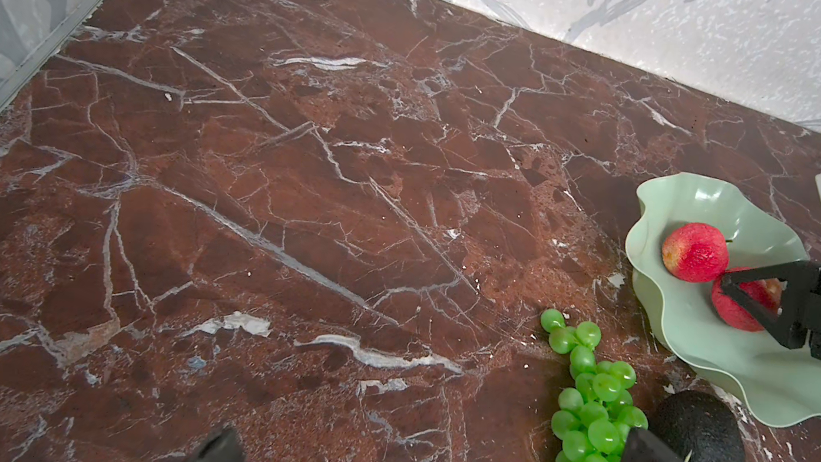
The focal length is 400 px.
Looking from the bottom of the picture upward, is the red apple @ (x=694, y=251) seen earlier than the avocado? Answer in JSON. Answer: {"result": "no"}
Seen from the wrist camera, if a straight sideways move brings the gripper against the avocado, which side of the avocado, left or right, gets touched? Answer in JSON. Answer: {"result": "left"}
